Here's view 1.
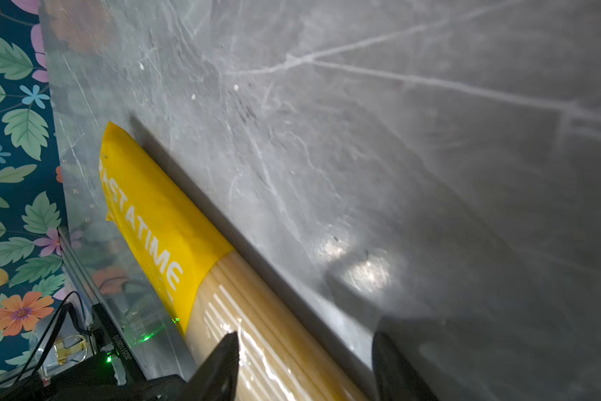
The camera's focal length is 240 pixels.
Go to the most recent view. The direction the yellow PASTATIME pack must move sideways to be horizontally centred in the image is right.
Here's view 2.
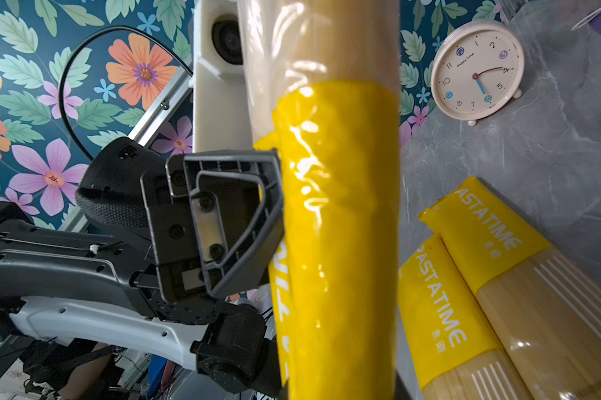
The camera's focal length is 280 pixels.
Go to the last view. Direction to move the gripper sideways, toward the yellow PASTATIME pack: right.
